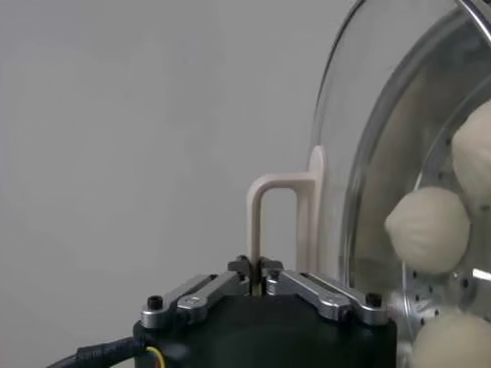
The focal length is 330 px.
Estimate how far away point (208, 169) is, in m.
0.556
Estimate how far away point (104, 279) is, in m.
0.595
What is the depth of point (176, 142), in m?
0.556
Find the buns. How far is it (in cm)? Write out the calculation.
Location: (428, 229)
Edges: (414, 191), (446, 271)
Apparent span = √((446 - 414)² + (271 - 191)²) = 86 px
Real span ≈ 7.1 cm
Depth = focal length · real span / apparent span = 330 · 7.1 / 86 = 27.2 cm
